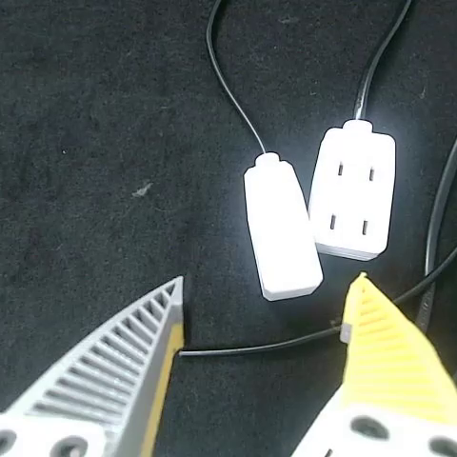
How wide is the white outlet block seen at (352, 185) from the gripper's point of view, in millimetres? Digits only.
29
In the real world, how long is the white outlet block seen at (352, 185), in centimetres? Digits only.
6
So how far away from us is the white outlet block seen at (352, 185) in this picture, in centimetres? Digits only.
16
